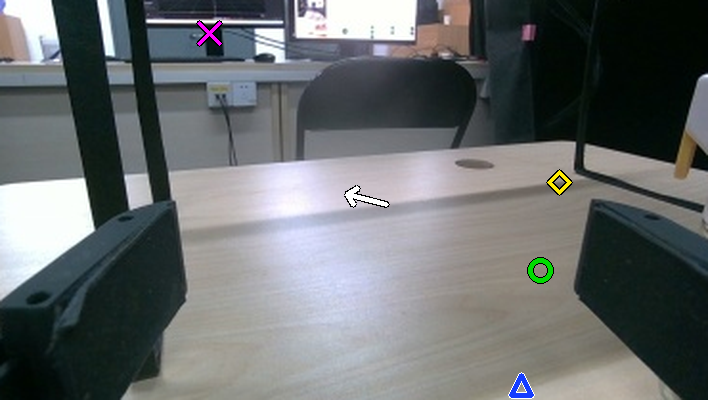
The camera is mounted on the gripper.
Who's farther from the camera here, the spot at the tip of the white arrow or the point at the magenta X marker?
point at the magenta X marker
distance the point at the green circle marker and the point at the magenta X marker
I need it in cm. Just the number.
181.9
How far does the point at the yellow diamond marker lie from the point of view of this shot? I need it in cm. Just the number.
47.1
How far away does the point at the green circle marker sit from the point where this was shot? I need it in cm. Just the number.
28.1
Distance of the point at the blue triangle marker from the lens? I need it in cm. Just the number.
18.4
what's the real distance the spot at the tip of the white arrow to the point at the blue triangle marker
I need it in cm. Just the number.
26.6
